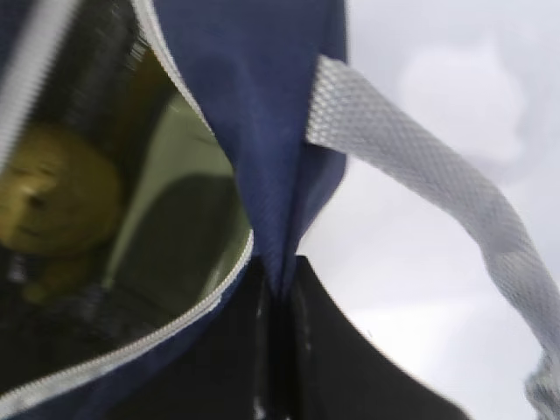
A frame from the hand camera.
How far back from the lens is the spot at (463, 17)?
approx. 30.2 cm
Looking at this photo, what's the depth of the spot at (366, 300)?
approx. 29.8 cm
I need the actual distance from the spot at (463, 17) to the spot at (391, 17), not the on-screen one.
approx. 4.9 cm
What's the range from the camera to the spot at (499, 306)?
approx. 28.2 cm
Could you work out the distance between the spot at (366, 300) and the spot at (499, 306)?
approx. 8.5 cm
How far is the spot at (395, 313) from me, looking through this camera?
approx. 29.3 cm
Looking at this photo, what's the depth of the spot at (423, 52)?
approx. 30.6 cm
